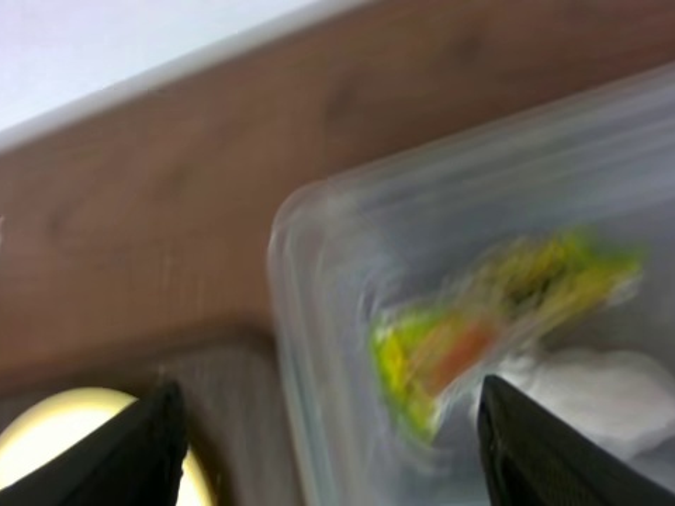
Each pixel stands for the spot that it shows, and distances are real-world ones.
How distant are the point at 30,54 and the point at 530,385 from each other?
1.303 ft

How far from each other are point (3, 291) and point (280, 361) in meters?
0.241

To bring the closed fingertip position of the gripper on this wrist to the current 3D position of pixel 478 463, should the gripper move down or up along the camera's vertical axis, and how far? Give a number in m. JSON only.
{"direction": "down", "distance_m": 0.066}

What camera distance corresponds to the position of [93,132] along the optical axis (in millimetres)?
362

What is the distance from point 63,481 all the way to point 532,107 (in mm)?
285

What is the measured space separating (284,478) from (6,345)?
237 millimetres

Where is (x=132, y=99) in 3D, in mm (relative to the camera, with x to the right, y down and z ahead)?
(-165, -124, 361)

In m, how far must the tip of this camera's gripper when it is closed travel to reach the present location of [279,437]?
0.177

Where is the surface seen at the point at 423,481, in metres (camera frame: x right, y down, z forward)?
(0.042, 0.113, 0.226)

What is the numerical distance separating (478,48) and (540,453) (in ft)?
0.927

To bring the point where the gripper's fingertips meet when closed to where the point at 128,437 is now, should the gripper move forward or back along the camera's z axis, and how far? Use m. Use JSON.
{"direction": "back", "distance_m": 0.022}

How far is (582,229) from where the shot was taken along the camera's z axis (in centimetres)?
24.3

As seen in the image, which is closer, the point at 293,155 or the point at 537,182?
the point at 537,182

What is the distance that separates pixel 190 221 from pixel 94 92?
0.160 metres

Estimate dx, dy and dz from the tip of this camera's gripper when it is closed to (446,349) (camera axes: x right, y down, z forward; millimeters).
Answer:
(51, 8, 108)

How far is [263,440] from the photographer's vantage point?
25.7 cm

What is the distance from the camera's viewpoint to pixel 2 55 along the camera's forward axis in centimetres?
33.1

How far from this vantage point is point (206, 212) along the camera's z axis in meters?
0.312

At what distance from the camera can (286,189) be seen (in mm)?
300

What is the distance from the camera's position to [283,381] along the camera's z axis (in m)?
0.263

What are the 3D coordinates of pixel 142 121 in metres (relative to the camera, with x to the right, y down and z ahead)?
(-0.153, -0.103, 0.351)

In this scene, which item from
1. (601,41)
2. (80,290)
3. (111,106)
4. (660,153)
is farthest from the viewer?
(111,106)

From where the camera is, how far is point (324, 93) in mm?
314

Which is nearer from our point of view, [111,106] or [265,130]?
[265,130]

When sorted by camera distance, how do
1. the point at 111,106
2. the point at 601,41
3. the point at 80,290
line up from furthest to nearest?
the point at 111,106 > the point at 80,290 > the point at 601,41

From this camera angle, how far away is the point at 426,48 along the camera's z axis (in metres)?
0.302
